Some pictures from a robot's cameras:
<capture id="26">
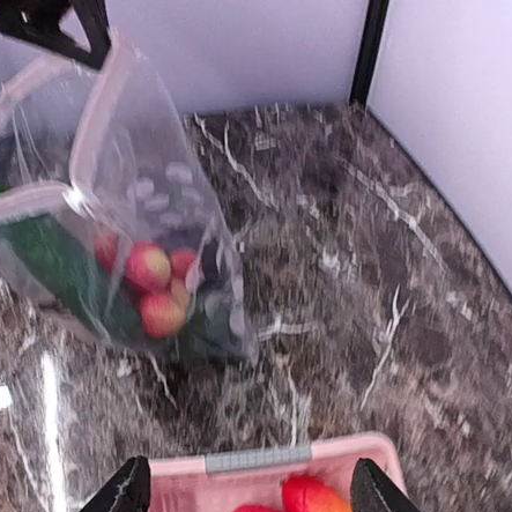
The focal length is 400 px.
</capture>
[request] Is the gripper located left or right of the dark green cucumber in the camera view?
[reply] Right
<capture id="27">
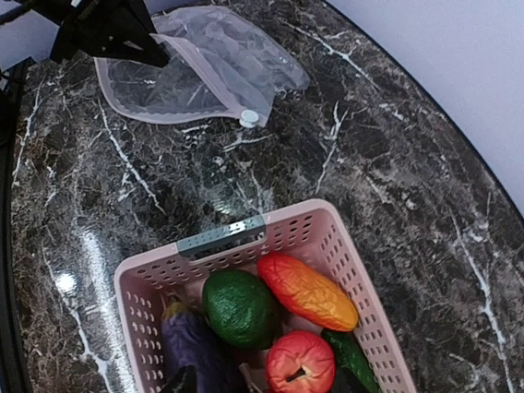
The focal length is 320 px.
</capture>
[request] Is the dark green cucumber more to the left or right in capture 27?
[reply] Right
